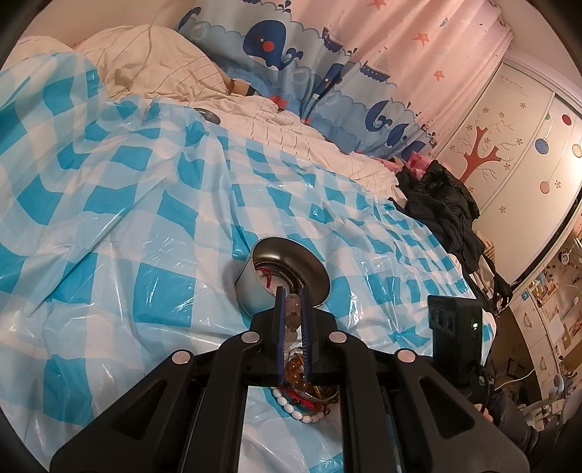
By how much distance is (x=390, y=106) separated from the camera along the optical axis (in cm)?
96.9

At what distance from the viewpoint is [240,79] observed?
0.804 meters

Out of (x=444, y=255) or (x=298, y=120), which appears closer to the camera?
(x=444, y=255)

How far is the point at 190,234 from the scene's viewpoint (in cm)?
23.2

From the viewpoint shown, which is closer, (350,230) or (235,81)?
(350,230)

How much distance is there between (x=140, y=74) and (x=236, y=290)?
2.290ft

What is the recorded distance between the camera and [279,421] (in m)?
0.139

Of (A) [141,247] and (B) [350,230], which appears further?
(B) [350,230]

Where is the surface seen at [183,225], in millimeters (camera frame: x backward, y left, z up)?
(-228, 117, 13)

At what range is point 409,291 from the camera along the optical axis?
0.423 m

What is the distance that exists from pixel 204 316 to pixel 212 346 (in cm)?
2.9

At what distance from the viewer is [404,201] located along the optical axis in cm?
96.6

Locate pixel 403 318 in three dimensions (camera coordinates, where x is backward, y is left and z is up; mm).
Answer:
(-345, -205, -146)

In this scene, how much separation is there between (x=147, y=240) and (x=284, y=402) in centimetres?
19.5

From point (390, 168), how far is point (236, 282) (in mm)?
1248

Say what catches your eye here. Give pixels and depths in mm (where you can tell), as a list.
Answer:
- cream quilt (156, 65): 472 mm
- round metal lid (207, 114)
- blue-and-white checked plastic sheet (138, 226): 183 mm
- pale bead bracelet (291, 320)
- whale-print curtain (291, 54): 753 mm
- round metal tin (254, 287): 210 mm

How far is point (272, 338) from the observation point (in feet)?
0.264

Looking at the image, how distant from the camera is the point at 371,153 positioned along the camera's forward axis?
116.0 cm
